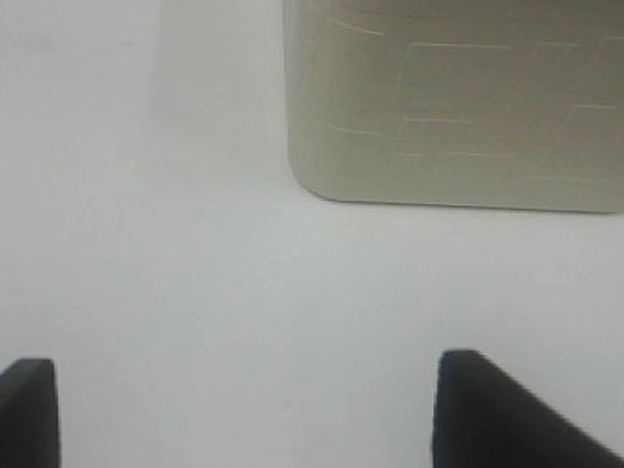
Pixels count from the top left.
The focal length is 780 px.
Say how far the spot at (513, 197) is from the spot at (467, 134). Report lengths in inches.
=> 2.7 inches
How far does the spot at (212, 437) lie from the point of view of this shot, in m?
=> The camera is 0.368 meters from the spot at (212, 437).
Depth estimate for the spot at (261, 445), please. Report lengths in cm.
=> Around 37.0 centimeters.
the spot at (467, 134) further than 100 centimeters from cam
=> no
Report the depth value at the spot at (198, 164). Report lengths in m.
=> 0.471 meters from the camera.
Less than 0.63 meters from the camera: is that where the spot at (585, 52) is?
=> yes
